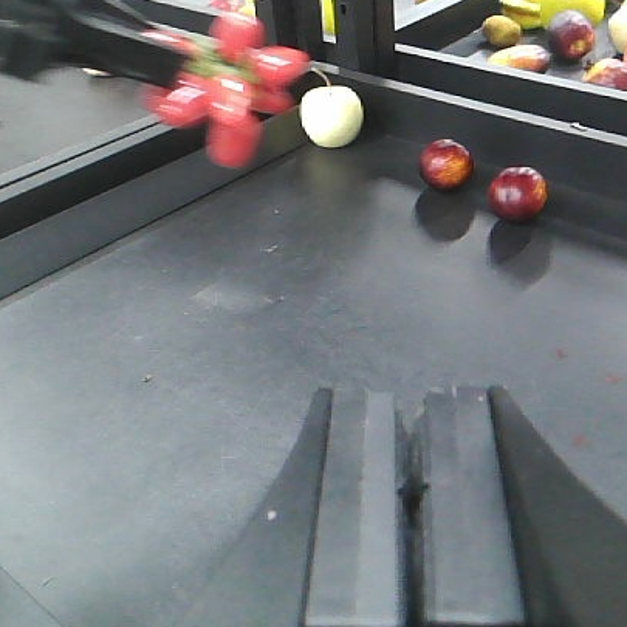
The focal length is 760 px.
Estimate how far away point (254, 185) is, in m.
0.924
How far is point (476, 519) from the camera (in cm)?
9.0
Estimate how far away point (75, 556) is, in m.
0.496
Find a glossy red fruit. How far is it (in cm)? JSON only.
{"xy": [519, 189], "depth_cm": 80.3}
